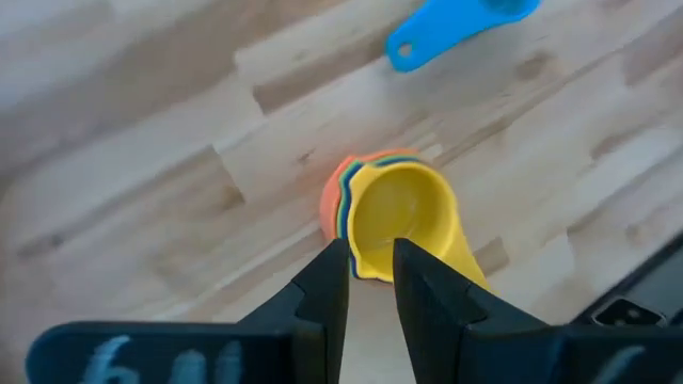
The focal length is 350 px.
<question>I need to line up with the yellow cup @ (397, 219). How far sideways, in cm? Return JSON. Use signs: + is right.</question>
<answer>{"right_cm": 2.6}</answer>
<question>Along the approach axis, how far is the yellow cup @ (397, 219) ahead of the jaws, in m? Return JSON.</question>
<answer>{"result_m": 0.119}</answer>
